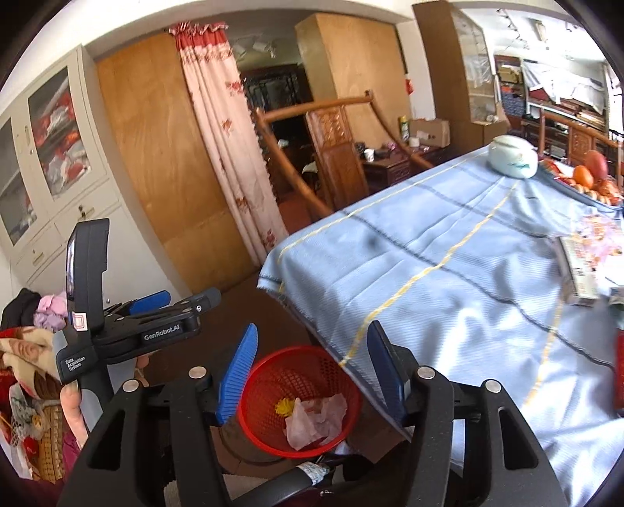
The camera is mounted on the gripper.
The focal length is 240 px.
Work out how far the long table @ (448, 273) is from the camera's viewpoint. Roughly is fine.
23 centimetres or so.
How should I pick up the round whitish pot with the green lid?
Hold the body with both hands, keeping it level so the lid stays on
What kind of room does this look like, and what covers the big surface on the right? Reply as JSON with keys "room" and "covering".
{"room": "dining area in a home", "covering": "light blue tablecloth with yellow and dark stripes"}
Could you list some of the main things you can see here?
Table, wooden chairs, fruit, lidded pot, red basket, curtain, cabinets
